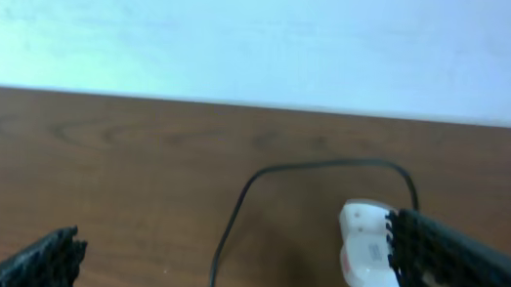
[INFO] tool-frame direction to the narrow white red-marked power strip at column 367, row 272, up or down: down
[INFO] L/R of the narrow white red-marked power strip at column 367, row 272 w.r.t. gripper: right
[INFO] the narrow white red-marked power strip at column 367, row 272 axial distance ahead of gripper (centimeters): 14
